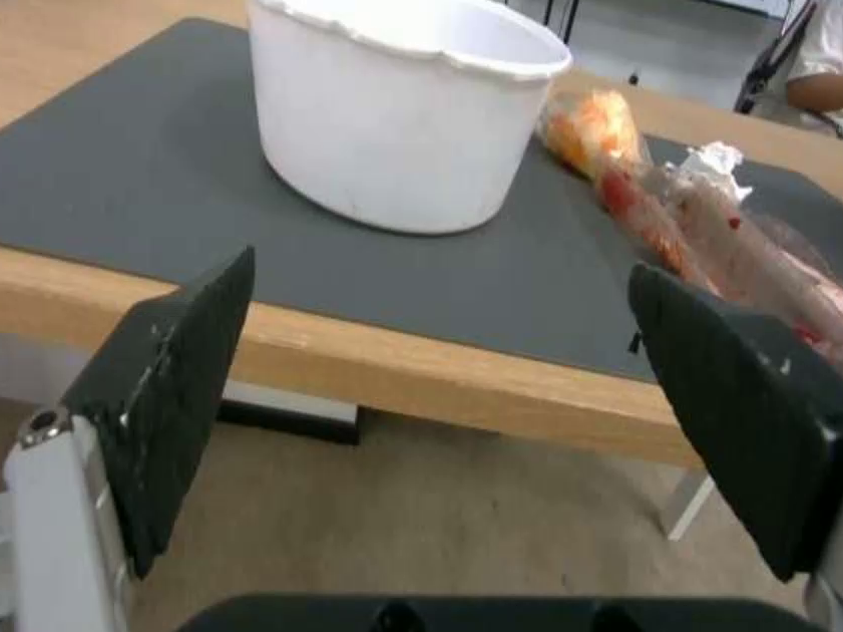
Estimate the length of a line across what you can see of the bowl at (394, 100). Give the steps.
True size ≈ 18.1 cm
Endpoints: (251, 53), (527, 145)
Size in the image = √((527 − 251)² + (145 − 53)²) = 291 px
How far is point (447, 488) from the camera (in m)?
1.224
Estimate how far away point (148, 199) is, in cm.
29.1
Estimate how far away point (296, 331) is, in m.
0.240
